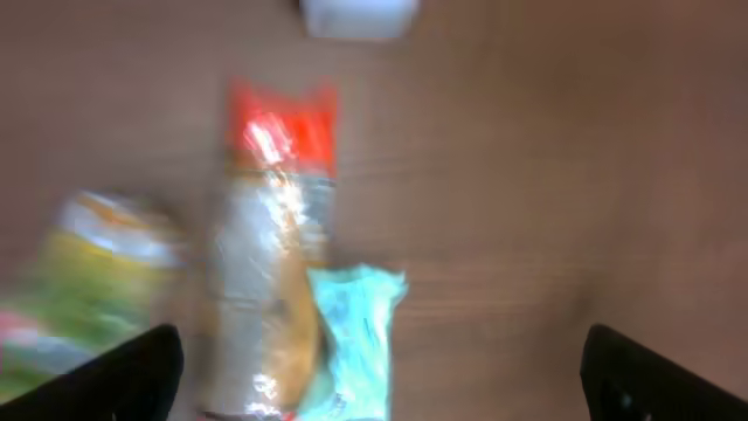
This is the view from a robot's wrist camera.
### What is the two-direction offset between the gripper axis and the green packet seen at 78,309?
Left 7.1 in, down 3.2 in.

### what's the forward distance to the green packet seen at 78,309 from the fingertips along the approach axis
4.2 in.

